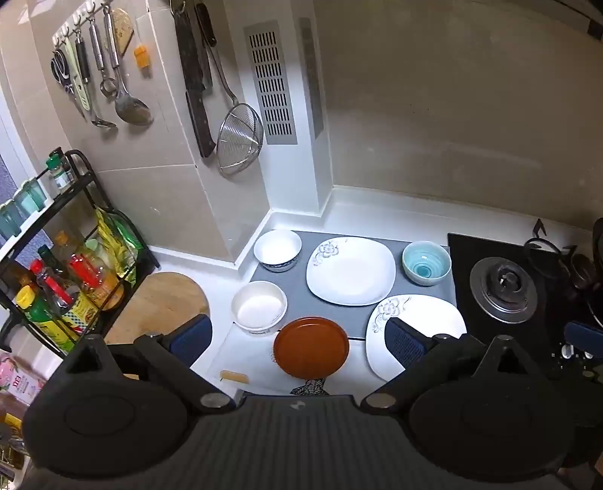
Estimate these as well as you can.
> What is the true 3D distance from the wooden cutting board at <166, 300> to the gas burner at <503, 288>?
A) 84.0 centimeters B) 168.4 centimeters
A
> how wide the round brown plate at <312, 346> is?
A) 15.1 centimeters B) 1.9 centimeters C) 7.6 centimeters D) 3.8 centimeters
A
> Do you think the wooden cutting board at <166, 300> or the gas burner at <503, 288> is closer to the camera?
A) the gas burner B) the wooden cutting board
A
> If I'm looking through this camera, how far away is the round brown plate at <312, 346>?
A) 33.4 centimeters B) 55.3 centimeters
B
